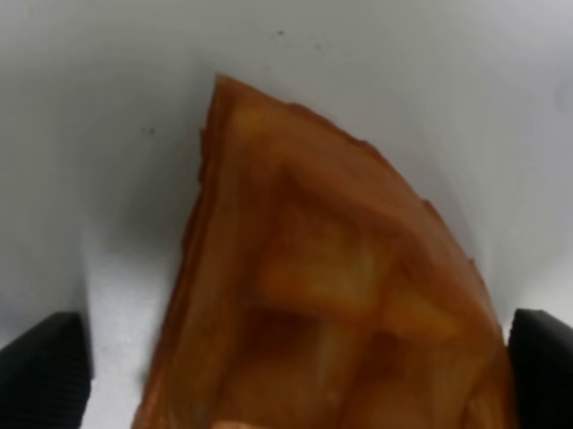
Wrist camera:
Distance from the claw tips to the bakery at x=331, y=296 is estimated at 30 millimetres.
